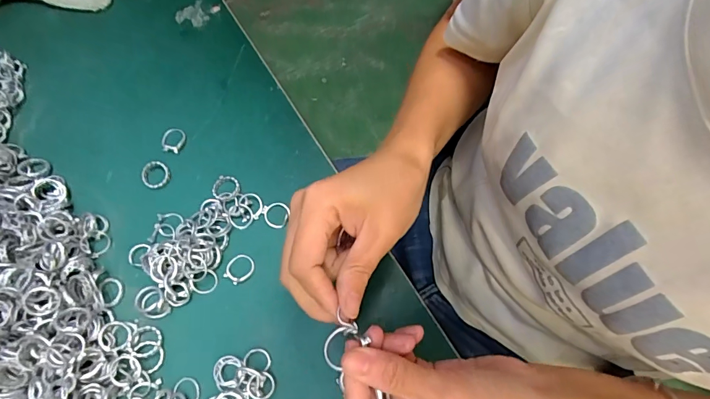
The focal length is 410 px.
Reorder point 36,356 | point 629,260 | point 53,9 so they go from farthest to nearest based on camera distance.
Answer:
point 53,9
point 36,356
point 629,260

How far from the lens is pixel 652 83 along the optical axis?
0.644 ft

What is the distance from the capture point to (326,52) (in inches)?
50.72

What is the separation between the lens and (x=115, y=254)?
1.125 feet

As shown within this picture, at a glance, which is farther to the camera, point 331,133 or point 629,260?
point 331,133

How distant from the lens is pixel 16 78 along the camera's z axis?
39.7cm

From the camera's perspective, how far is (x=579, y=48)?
0.216 metres

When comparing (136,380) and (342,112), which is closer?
(136,380)

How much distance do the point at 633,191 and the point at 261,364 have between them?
0.270m

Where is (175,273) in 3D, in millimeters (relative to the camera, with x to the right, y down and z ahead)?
(-141, 59, 322)

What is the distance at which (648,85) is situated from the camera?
19.8 cm

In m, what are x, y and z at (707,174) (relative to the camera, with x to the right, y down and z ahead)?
(0.165, -0.012, 0.191)

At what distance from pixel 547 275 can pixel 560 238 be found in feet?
0.128

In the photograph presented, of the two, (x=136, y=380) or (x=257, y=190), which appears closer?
(x=136, y=380)

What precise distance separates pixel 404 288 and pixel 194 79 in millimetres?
284

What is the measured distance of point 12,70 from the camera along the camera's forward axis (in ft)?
1.304

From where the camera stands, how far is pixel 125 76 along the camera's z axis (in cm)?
41.0

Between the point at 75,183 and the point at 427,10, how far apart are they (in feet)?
4.159

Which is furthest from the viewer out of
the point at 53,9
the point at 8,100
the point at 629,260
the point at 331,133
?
the point at 331,133

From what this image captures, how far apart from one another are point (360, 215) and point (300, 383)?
0.529ft

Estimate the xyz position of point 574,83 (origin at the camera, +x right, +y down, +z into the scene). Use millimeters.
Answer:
(118, -63, 221)

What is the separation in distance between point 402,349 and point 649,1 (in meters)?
0.206

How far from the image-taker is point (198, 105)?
0.391m
